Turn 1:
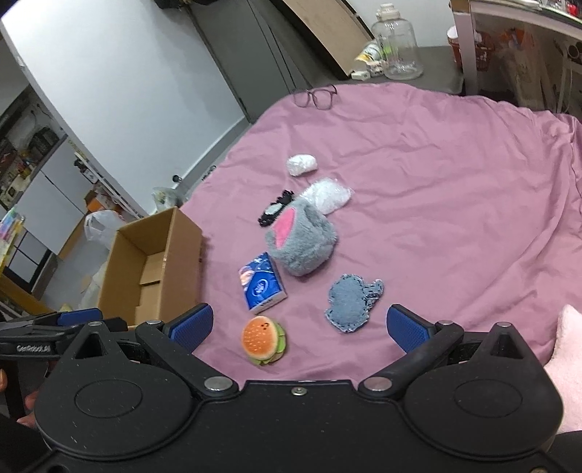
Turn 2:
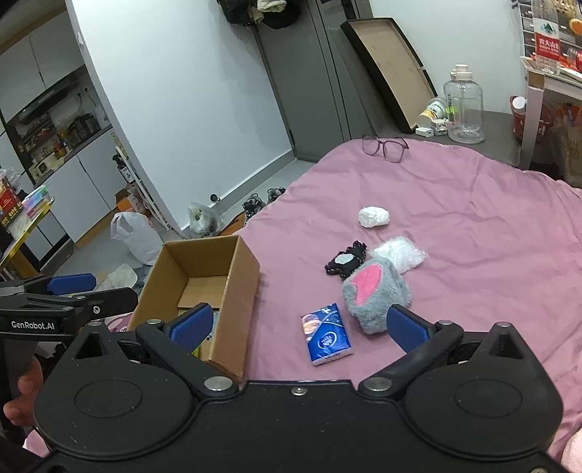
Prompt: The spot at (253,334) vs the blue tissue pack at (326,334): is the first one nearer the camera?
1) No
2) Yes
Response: 1

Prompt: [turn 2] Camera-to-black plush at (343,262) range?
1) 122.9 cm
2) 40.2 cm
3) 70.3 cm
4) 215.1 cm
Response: 2

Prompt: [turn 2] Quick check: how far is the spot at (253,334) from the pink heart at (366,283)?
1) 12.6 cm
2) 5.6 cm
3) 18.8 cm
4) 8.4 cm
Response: 3

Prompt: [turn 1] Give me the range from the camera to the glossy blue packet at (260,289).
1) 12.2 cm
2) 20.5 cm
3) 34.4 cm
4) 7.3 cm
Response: 3

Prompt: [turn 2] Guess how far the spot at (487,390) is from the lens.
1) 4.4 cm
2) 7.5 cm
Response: 1

